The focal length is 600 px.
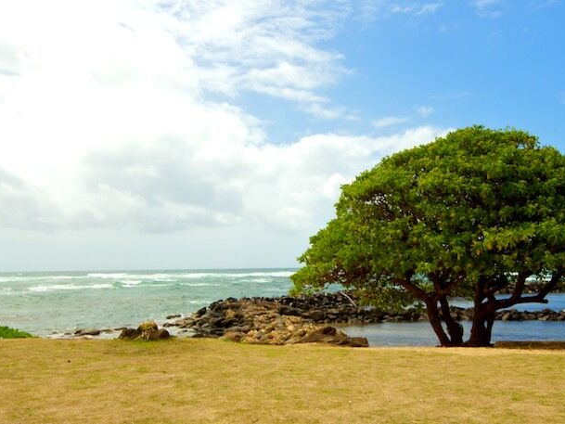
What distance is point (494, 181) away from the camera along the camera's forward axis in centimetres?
1644

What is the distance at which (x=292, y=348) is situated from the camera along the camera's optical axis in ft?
48.4

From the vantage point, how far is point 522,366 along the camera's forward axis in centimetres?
1098

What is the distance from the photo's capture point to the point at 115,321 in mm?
34233

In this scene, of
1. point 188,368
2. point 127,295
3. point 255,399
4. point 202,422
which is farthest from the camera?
point 127,295

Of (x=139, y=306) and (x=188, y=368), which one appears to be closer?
(x=188, y=368)

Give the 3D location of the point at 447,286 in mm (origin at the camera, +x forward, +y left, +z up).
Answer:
(18079, -5088, -2287)

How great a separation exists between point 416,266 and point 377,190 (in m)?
2.74

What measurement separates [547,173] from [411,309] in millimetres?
21802

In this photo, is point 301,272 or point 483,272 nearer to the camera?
point 483,272

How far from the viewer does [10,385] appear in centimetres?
987

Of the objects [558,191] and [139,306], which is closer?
[558,191]

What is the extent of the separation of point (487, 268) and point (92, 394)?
34.1ft

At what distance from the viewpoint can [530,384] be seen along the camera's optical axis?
9133 mm

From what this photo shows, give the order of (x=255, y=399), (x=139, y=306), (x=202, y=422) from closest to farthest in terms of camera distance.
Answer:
1. (x=202, y=422)
2. (x=255, y=399)
3. (x=139, y=306)

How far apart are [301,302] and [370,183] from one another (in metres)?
27.5

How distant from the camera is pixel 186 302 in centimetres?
5179

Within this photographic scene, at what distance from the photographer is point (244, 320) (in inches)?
1268

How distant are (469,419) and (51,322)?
103 ft

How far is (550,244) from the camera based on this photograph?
1476 centimetres

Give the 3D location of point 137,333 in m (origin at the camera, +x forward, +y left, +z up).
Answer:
(15.96, 3.77, -3.19)

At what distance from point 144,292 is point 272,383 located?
56.9 m

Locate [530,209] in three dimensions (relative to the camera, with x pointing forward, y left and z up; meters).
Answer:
(15.39, -6.56, 0.07)
